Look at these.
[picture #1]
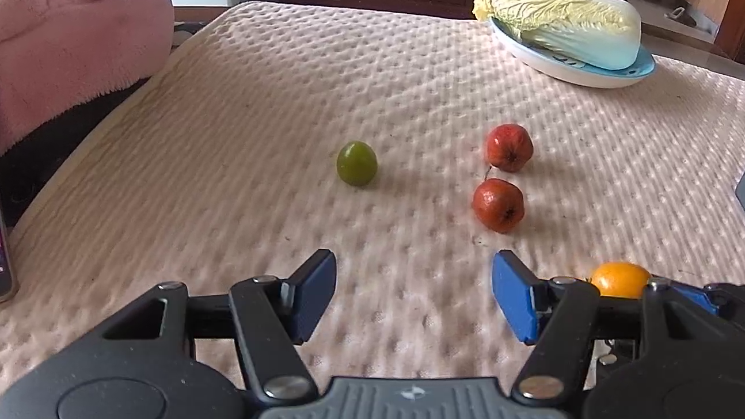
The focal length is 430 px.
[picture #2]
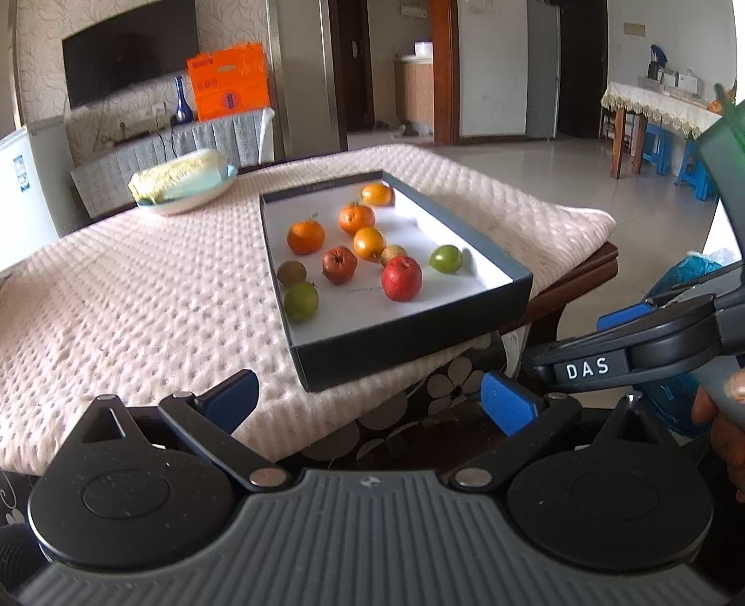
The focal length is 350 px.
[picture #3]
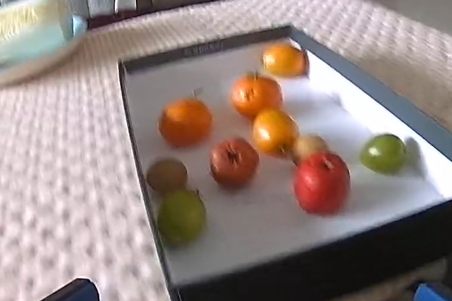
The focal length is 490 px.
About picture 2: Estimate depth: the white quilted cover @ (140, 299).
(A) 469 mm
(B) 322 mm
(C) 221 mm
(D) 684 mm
B

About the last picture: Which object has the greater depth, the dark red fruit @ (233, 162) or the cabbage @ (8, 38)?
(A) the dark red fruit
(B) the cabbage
B

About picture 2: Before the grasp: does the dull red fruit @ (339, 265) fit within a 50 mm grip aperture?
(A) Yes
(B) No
A

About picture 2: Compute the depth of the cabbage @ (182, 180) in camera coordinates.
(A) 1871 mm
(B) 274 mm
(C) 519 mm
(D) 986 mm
C

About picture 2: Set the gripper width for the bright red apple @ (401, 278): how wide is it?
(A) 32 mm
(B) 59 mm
A

